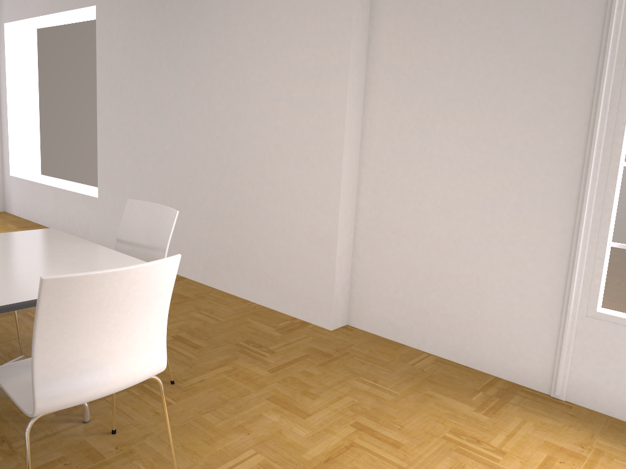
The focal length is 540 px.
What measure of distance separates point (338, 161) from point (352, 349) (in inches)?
48.4

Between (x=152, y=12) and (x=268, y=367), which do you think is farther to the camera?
(x=152, y=12)

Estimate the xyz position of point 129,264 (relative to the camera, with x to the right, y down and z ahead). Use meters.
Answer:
(-0.84, 0.19, 2.48)

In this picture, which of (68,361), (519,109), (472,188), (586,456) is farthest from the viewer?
(472,188)

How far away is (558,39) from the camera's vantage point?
2.81 meters

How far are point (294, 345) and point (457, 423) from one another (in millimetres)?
1179

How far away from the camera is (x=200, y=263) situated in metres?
4.68

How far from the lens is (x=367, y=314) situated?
149 inches

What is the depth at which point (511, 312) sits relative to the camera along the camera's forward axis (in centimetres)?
311

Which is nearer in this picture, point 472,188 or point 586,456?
point 586,456

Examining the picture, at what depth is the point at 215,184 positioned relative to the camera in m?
4.44

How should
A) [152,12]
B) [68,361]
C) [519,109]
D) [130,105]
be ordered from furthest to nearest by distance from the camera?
[130,105], [152,12], [519,109], [68,361]

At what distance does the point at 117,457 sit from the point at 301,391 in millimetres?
993

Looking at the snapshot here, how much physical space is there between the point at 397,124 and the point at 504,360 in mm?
1581

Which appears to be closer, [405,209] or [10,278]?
[10,278]

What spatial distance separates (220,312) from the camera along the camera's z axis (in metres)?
4.01

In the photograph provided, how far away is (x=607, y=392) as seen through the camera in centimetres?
282

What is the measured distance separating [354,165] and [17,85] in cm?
557

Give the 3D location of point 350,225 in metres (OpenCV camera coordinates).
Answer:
(0.26, 0.02, 3.75)

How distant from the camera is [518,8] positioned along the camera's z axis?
293 centimetres

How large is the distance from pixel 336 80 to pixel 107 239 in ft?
10.9

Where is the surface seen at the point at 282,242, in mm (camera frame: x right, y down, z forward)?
(-228, 145, 4007)

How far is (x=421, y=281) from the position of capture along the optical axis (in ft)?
11.4
